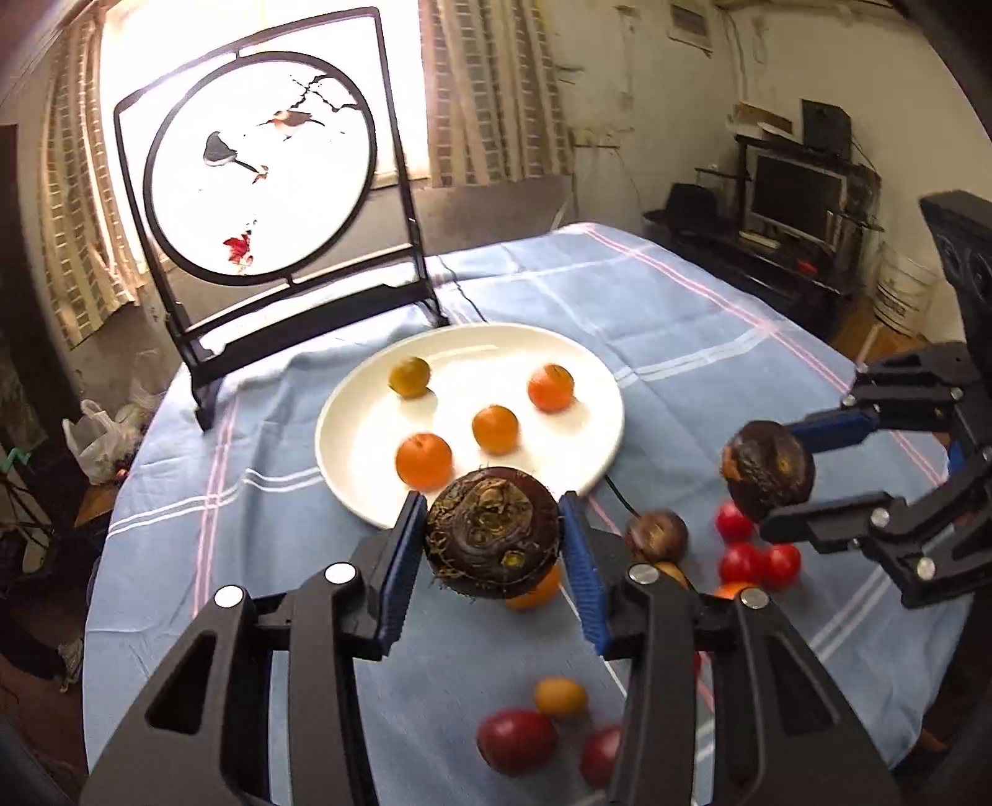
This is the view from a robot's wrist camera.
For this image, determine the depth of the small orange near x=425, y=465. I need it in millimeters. 262
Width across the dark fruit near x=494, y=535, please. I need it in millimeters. 38
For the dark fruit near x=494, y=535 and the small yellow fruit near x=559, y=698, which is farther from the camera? small yellow fruit
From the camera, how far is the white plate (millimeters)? 392
